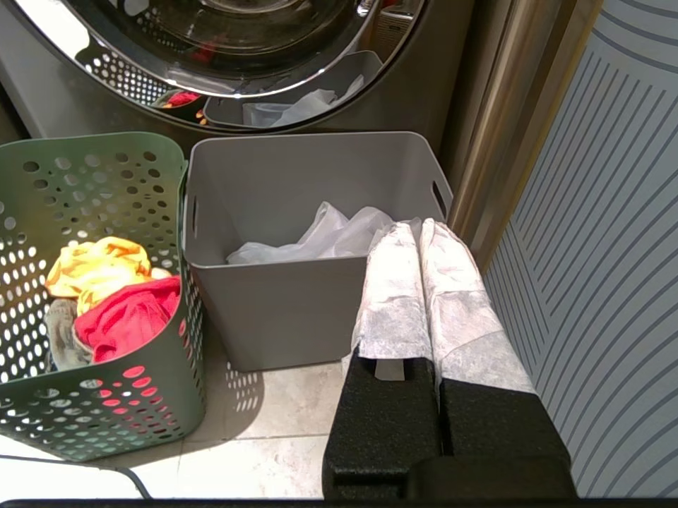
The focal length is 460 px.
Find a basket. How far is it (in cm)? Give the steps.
Location: (46, 192)
Opposite edges: (58, 139), (66, 459)
Size in the image = sqrt((66 - 58)^2 + (459 - 139)^2) = 320 px
Physical size ≈ 42.8 cm
Distance from the camera = focal length * physical size / size in the image = 460 * 42.8 / 320 = 61.5 cm
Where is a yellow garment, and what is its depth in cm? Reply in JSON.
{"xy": [103, 265], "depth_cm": 69.5}
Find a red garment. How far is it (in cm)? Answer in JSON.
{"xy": [121, 323], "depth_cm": 58.2}
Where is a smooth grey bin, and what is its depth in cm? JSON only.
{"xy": [282, 305], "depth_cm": 60.5}
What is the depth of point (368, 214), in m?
0.803
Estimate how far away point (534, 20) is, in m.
0.233
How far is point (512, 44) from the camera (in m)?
0.243
